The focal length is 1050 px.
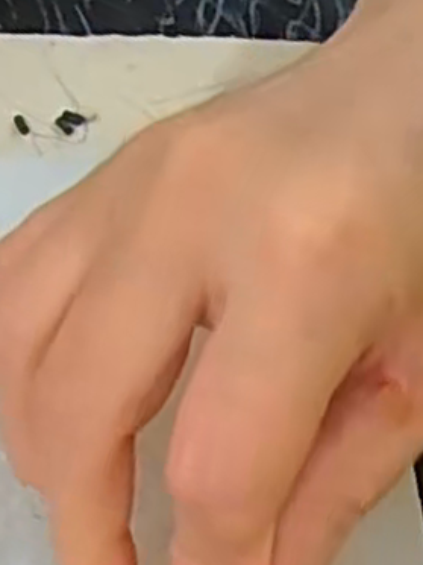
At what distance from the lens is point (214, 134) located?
17.3 centimetres

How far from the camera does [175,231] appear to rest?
0.165 metres

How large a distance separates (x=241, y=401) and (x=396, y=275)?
0.098 ft

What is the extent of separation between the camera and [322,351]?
0.158 metres

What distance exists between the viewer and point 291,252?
0.156 metres

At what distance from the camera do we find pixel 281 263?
156 mm

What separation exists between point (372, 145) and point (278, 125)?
16 millimetres

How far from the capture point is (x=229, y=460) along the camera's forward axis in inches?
6.23

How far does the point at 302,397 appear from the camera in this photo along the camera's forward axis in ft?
0.521

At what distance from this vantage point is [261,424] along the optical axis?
0.519 ft

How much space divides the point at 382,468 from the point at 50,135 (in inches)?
5.14

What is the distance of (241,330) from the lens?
0.519 ft

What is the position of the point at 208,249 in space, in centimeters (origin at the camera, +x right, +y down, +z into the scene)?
(-0.1, -0.5, 16.4)

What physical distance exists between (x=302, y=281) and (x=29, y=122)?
0.138m

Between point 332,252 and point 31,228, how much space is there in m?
0.066

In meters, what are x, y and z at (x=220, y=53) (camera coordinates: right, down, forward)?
(0.003, -0.064, 0.290)

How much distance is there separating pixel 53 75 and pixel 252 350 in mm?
149

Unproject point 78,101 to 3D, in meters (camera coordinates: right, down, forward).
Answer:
(-0.036, -0.049, 0.278)
